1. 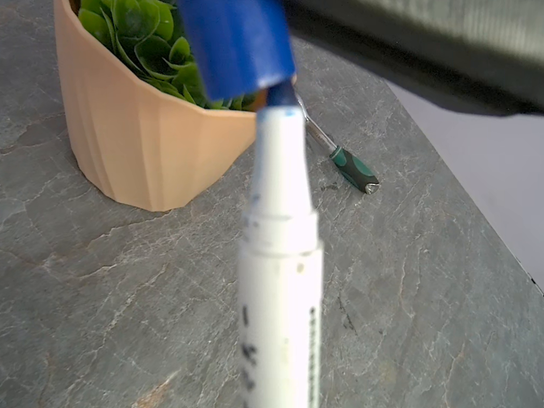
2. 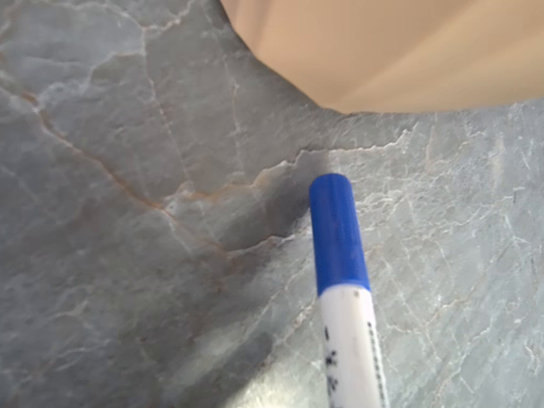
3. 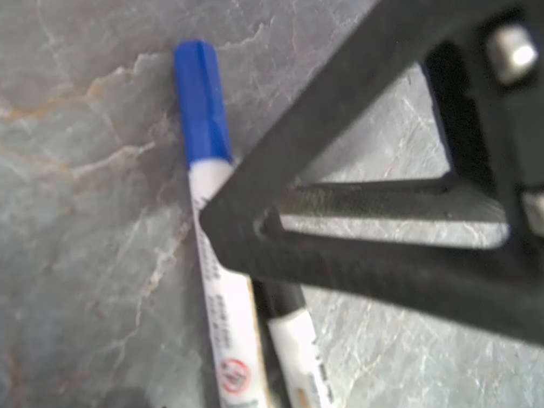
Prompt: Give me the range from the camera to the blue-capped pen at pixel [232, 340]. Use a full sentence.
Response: The blue-capped pen at pixel [232, 340] appears at a camera distance of 100 mm.

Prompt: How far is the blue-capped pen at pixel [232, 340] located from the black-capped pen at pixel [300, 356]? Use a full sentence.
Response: Taking depth into account, the blue-capped pen at pixel [232, 340] and the black-capped pen at pixel [300, 356] are 22 mm apart.

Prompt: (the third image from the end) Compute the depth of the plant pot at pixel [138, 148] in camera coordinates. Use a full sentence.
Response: The depth at the plant pot at pixel [138, 148] is 204 mm.

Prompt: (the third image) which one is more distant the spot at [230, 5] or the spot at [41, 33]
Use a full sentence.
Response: Seen from the camera, of the spot at [230, 5] and the spot at [41, 33] the further one is the spot at [230, 5].

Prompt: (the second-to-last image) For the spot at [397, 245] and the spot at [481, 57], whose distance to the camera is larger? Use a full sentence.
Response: Out of the spot at [397, 245] and the spot at [481, 57], the one further from the camera is the spot at [397, 245].

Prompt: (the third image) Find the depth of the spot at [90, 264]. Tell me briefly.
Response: The depth at the spot at [90, 264] is 95 mm.

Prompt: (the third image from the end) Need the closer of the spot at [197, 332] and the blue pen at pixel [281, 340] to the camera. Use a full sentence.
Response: Of the spot at [197, 332] and the blue pen at pixel [281, 340], the camera is closer to the blue pen at pixel [281, 340].

